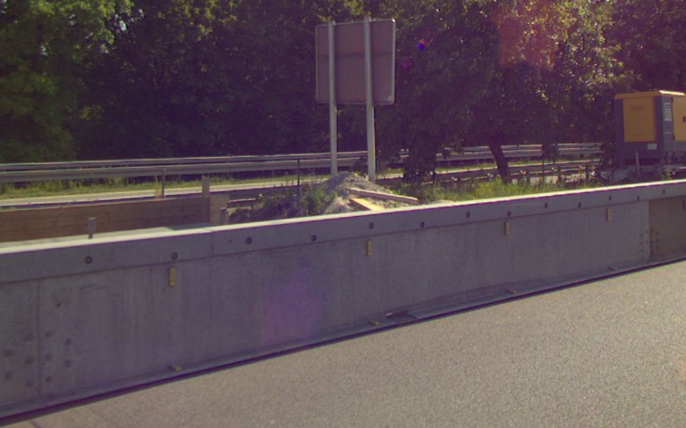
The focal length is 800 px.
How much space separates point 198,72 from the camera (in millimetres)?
36568

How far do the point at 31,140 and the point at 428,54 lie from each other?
62.6ft

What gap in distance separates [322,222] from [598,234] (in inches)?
182

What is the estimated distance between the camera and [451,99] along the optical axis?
16.8 m

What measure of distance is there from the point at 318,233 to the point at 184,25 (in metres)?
21.8

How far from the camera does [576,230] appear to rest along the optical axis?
706cm

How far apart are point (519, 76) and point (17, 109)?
19.4 meters

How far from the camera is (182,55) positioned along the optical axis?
105 feet

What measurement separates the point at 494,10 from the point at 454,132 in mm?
2911

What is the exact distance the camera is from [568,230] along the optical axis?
7.02m

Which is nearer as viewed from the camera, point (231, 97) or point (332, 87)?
point (332, 87)

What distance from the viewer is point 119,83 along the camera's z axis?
33.7 metres

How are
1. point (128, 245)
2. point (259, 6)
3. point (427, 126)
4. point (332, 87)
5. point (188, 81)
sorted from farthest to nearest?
point (259, 6)
point (188, 81)
point (427, 126)
point (332, 87)
point (128, 245)

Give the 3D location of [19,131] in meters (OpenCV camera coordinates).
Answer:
(-12.14, -3.01, 30.07)

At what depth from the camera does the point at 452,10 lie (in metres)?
15.2

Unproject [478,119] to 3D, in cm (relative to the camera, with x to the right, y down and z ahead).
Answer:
(295, -200, 1731)

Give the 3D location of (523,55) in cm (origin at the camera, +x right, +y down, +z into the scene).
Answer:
(366, -309, 1583)

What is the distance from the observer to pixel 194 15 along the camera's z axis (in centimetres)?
3117

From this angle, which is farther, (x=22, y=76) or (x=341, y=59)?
(x=22, y=76)

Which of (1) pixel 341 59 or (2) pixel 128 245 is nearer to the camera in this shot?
(2) pixel 128 245

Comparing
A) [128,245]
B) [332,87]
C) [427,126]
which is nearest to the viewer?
[128,245]

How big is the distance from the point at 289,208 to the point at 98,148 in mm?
23292

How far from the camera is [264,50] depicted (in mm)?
33828
